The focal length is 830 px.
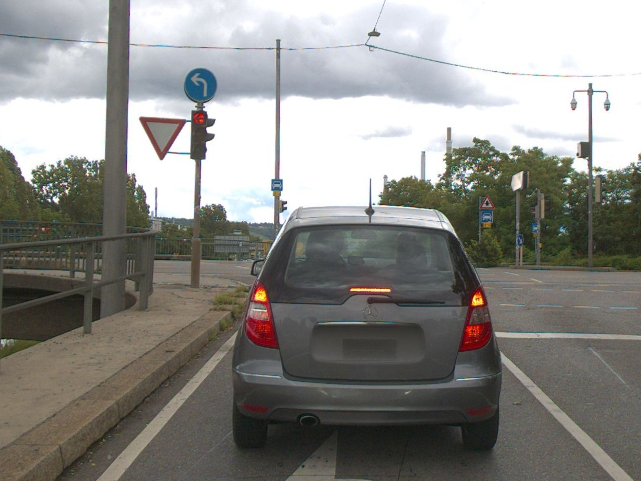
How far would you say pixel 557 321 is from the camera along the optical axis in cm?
1250

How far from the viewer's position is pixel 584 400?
719 centimetres

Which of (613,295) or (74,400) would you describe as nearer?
(74,400)

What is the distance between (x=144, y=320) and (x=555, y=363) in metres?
5.02

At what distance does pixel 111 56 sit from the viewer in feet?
38.3

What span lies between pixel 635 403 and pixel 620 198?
176 feet

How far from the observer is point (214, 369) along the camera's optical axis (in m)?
8.24

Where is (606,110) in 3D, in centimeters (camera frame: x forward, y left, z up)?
(2874, -1017, 442)

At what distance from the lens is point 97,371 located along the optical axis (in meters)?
7.08

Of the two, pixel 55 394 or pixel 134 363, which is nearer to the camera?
pixel 55 394

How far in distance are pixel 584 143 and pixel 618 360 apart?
20977 mm

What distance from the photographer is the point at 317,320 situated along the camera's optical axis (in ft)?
16.6

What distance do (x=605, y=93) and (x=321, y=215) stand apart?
25946mm

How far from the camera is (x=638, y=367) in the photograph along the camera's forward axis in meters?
8.48

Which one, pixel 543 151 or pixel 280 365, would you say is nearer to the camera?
pixel 280 365

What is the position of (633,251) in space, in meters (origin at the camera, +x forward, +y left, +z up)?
(50.44, -19.46, -0.69)

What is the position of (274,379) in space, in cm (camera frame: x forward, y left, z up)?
(507, 28, -80)

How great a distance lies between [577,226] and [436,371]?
50.0 m

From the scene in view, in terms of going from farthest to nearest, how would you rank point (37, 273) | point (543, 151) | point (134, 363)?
point (543, 151)
point (37, 273)
point (134, 363)

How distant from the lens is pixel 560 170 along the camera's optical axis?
55.8m

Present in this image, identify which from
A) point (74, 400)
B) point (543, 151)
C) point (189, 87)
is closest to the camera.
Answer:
point (74, 400)

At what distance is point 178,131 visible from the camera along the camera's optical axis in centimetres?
1522

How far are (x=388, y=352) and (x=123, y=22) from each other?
8137 millimetres
